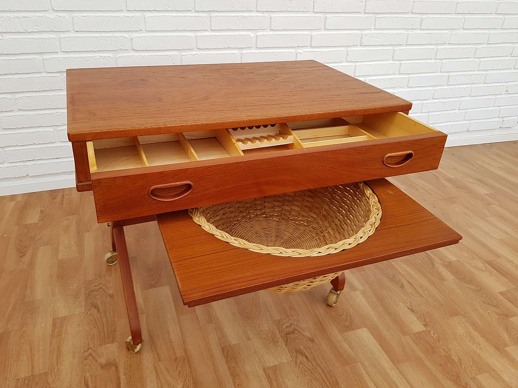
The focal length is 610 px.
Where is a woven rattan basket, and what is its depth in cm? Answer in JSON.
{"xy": [296, 224], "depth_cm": 131.1}
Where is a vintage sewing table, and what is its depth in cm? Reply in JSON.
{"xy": [243, 160], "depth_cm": 95.0}
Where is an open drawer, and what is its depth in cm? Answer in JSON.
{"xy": [253, 161], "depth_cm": 95.4}
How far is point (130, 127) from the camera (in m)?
0.965
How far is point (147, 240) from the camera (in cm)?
146.9
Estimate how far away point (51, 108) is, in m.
1.559
